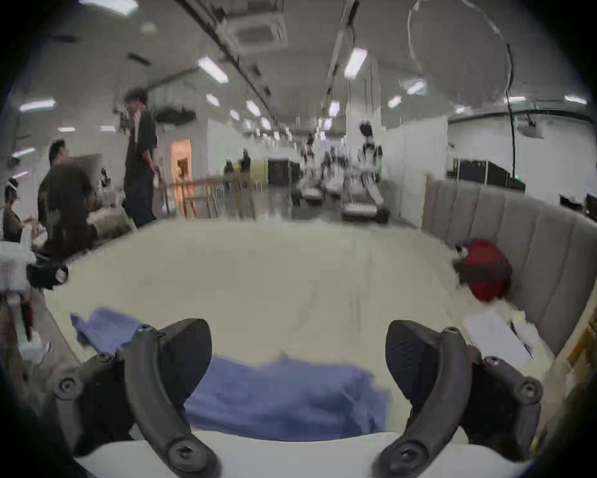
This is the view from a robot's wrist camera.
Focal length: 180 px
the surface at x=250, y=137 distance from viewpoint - 7.48m.
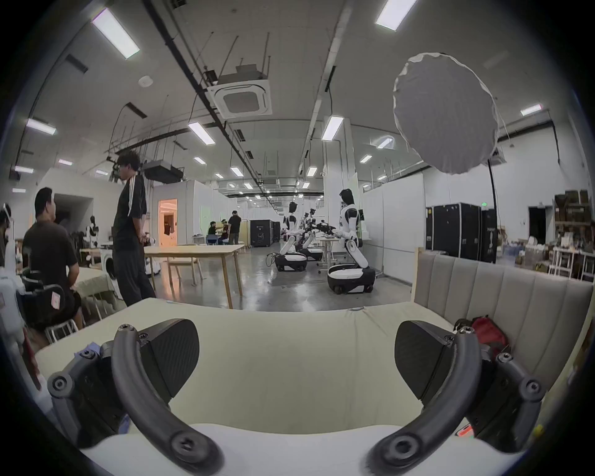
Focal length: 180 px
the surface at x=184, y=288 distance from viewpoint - 2.52m.
